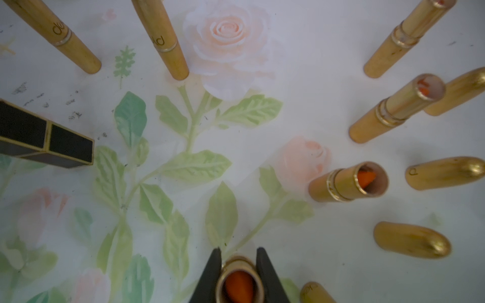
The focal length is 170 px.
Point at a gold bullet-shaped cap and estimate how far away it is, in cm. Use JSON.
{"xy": [416, 241], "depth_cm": 10.1}
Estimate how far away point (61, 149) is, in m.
0.126
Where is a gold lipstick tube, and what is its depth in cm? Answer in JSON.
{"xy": [423, 91], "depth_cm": 9.3}
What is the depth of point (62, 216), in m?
0.141
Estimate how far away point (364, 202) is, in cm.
13.5
